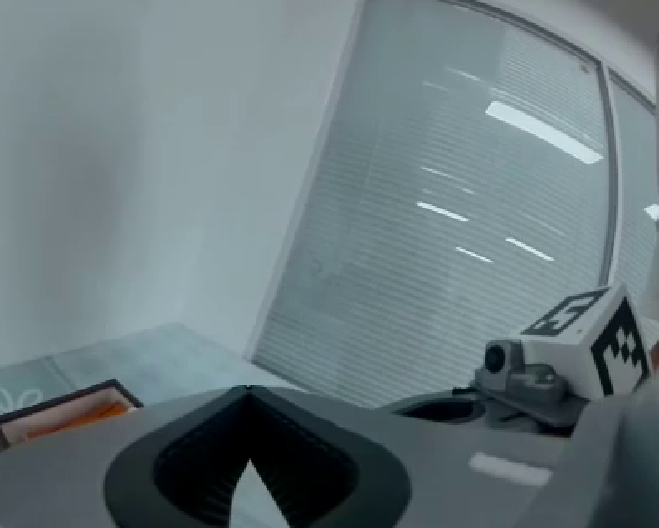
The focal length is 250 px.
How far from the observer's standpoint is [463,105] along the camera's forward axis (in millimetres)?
757

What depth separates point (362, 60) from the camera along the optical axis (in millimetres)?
778

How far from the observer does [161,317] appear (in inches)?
26.01

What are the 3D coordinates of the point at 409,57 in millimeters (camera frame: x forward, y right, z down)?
(771, 325, -720)

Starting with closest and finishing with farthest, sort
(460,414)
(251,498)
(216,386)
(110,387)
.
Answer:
(460,414) → (110,387) → (251,498) → (216,386)

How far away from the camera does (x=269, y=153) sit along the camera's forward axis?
76.4 centimetres

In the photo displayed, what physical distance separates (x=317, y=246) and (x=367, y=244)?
0.15m

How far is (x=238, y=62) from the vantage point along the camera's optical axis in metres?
0.63

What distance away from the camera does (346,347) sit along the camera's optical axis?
75.2 centimetres

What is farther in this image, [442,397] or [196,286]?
[196,286]

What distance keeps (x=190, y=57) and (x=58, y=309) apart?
2.159 ft

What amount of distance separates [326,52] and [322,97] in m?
0.20

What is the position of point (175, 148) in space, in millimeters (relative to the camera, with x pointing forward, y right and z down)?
(513, -369, -299)

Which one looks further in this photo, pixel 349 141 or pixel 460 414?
pixel 349 141

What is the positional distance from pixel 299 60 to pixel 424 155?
21.51 inches

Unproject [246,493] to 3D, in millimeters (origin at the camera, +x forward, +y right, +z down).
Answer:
(301, -108, 374)

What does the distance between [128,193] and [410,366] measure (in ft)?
2.90

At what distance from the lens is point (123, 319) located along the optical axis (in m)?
0.49

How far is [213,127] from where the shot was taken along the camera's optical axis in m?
0.63

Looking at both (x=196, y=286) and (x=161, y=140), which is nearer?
(x=161, y=140)

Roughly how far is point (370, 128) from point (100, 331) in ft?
3.18

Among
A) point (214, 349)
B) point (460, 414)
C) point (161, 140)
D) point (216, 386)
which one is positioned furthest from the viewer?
point (214, 349)

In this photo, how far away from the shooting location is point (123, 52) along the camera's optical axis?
27.7cm
